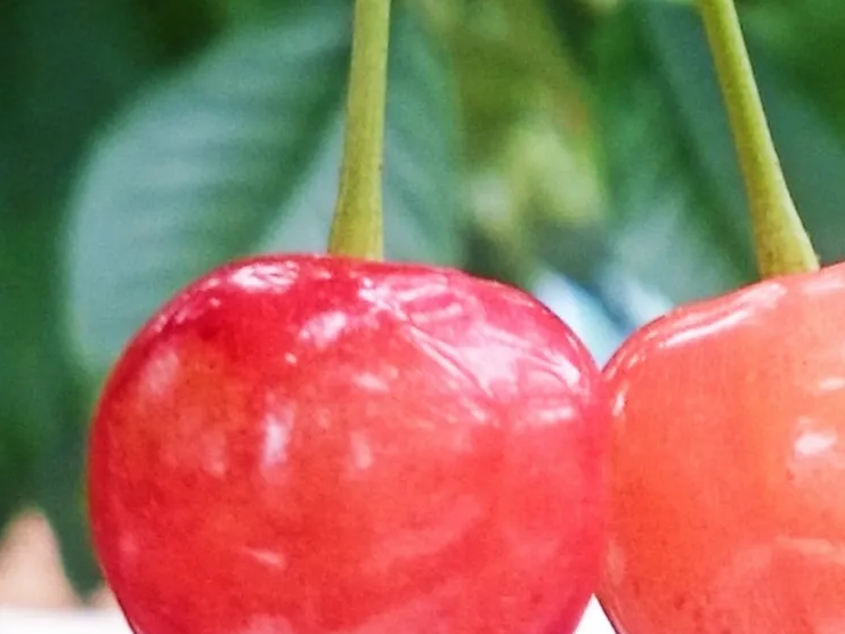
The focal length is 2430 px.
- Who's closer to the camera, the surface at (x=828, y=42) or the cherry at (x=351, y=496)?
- the cherry at (x=351, y=496)
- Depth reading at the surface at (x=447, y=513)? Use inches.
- 4.3 inches
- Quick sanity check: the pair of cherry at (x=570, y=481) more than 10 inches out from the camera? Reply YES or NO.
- NO
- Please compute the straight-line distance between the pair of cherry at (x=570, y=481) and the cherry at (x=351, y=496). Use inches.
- 0.4 inches
